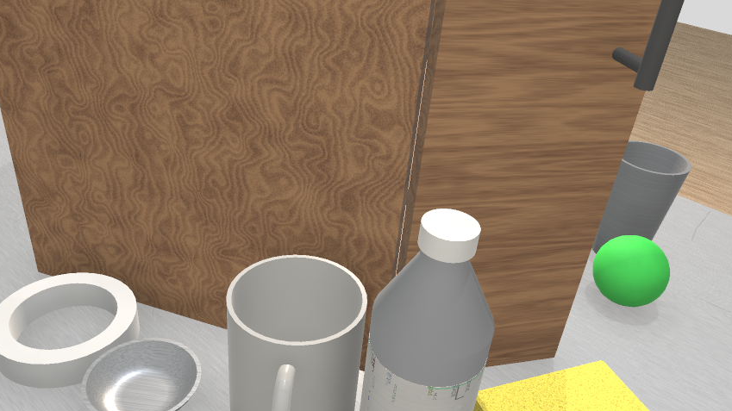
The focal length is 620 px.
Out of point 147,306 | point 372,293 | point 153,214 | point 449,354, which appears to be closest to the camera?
point 449,354

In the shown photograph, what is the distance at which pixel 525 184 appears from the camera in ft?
1.35

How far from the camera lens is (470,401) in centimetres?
34.7

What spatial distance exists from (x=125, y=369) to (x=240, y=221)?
0.14 m

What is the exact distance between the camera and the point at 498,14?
1.127 ft

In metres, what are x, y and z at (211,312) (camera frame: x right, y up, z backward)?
(-0.126, -0.088, -0.511)

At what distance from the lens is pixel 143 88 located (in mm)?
426

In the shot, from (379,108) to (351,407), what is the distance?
0.663 ft

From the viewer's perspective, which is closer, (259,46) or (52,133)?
(259,46)

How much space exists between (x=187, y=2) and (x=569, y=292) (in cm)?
34.1

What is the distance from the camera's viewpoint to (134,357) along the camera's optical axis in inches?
18.29

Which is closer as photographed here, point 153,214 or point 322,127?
point 322,127

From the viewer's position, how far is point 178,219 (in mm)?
473

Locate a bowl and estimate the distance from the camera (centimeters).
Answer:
(140,382), 45.5 centimeters

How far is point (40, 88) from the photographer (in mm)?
454

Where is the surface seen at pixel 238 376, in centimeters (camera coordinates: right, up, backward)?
(-8.0, -10.7, -39.2)

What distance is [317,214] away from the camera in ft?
1.41

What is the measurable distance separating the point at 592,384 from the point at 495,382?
0.247 ft

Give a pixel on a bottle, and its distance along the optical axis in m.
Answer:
(429, 333), 0.315 m

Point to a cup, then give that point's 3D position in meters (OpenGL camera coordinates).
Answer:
(641, 191), at (0.263, 0.013, -0.595)
